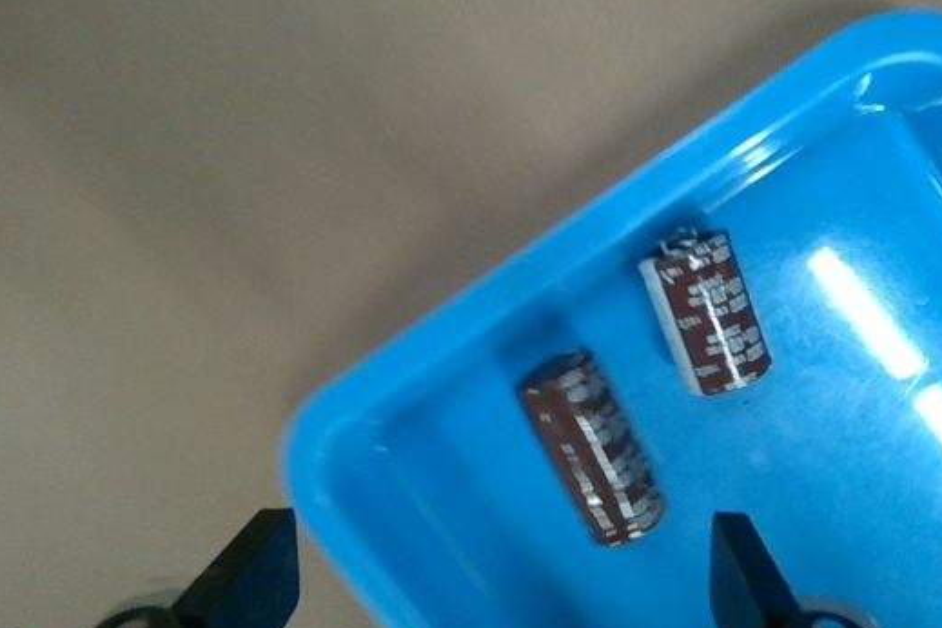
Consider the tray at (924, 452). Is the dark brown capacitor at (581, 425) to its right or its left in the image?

Left

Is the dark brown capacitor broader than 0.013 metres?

Yes

